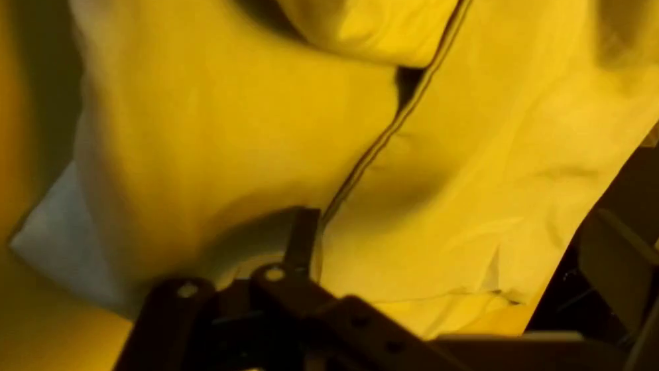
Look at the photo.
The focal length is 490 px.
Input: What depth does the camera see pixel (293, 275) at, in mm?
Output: 117 millimetres or so.
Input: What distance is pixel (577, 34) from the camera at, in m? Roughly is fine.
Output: Somewhere near 0.20 metres.
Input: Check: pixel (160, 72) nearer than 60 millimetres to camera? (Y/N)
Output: N
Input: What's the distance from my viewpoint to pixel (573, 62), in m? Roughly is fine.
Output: About 0.21 metres from the camera.
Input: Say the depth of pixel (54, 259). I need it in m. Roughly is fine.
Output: It's 0.13 metres away.
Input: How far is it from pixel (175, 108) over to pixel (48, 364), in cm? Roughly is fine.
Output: Around 9 centimetres, point to point.
